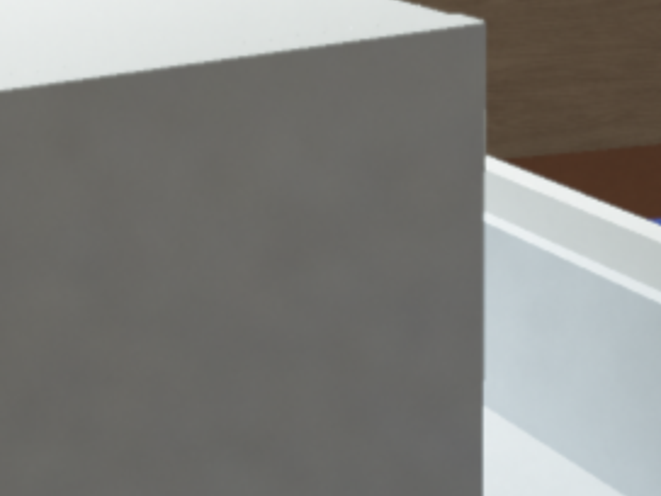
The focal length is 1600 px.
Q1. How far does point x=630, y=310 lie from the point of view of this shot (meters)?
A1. 0.662

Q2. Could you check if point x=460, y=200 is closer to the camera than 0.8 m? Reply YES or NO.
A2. YES

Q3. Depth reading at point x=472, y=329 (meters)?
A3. 0.365

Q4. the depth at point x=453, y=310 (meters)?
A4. 0.361

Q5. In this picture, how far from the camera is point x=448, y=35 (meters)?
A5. 0.340

